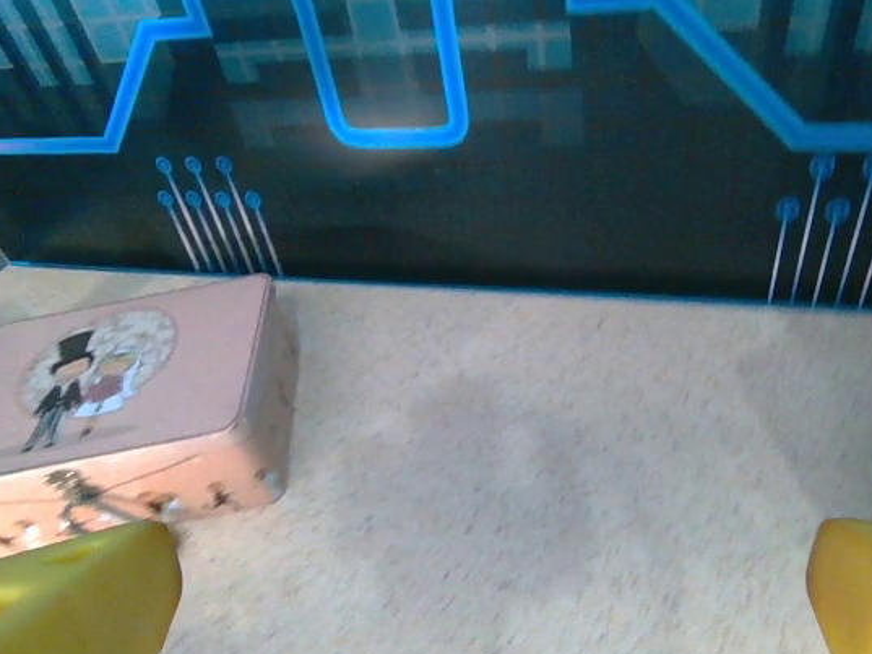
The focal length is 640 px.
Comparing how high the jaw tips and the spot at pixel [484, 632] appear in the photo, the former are higher.
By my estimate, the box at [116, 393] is 44.8 centimetres from the camera.
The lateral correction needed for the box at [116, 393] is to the left.
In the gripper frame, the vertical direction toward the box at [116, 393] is down.
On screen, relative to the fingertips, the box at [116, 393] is higher.
